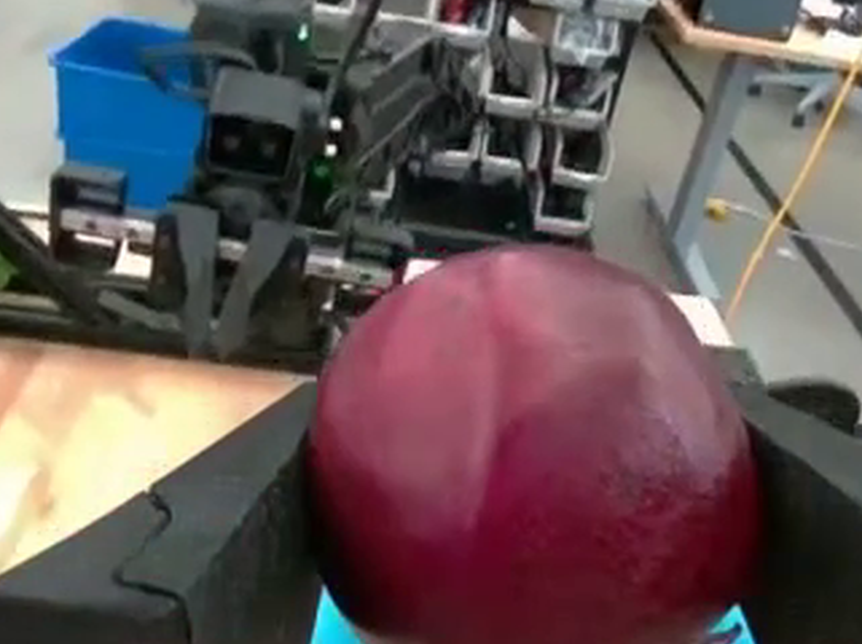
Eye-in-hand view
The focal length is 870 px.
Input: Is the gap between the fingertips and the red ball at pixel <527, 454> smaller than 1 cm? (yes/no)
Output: no
